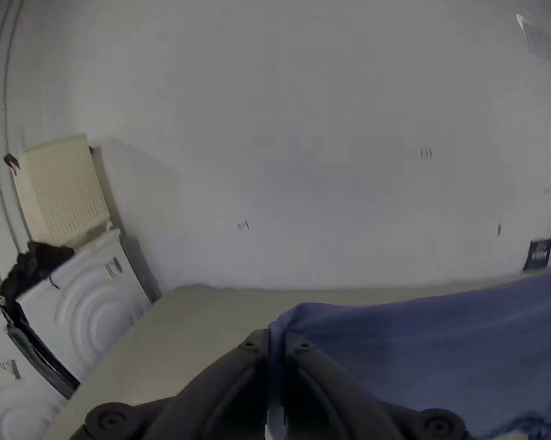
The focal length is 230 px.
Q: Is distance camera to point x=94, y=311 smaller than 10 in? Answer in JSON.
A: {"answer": false}
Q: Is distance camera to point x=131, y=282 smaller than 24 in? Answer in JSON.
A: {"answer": false}
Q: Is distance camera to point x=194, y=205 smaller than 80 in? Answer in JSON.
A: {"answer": true}
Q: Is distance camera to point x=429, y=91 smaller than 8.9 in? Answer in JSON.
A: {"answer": false}
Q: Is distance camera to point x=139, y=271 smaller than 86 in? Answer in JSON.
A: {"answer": true}
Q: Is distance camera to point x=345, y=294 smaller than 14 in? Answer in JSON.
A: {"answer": false}
